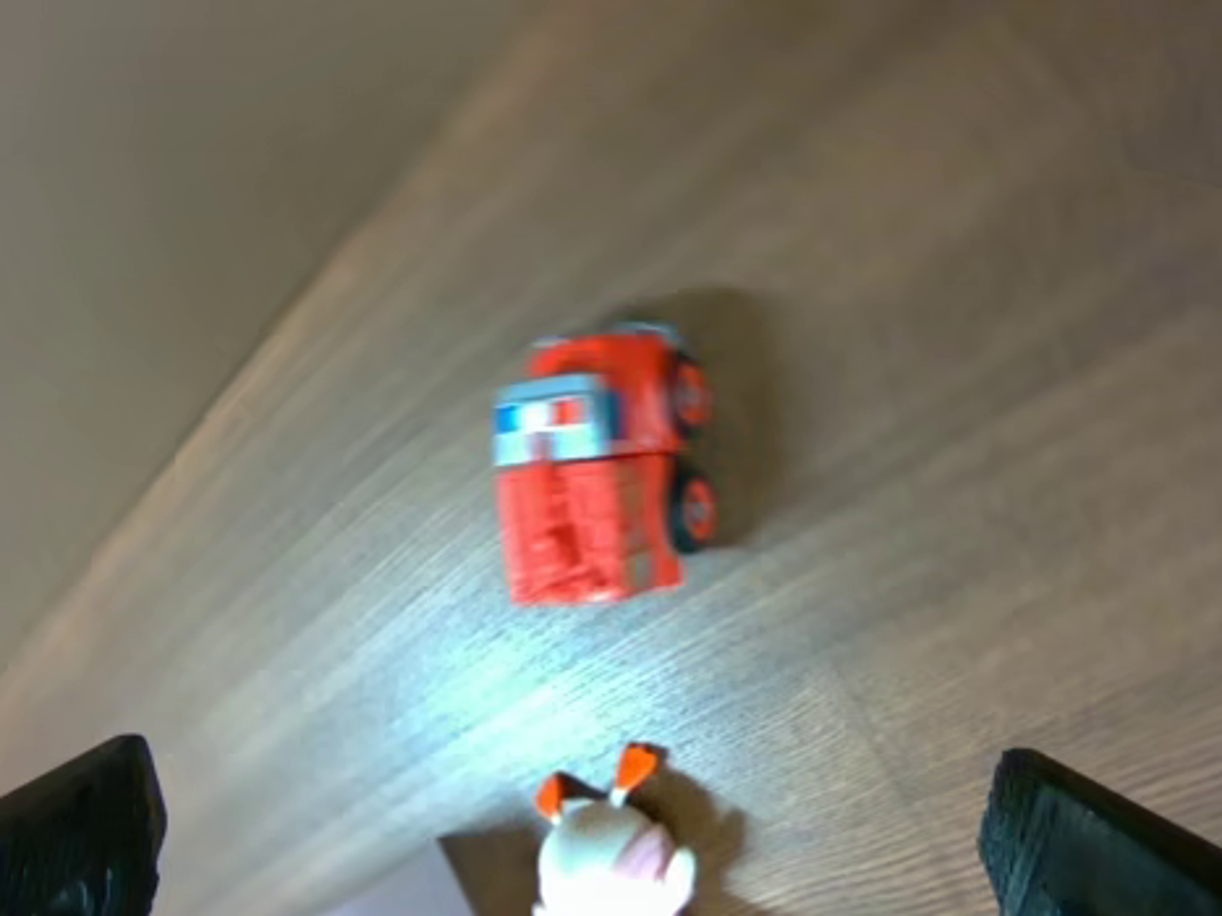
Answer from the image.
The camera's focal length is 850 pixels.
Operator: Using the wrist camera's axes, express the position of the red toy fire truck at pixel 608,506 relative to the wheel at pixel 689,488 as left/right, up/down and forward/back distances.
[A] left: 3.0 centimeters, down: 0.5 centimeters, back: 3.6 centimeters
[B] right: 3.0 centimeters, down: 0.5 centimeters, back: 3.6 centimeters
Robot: [A] left: 3.0 centimeters, down: 0.5 centimeters, back: 3.6 centimeters
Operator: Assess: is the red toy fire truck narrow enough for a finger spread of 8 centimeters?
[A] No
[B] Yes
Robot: [B] Yes
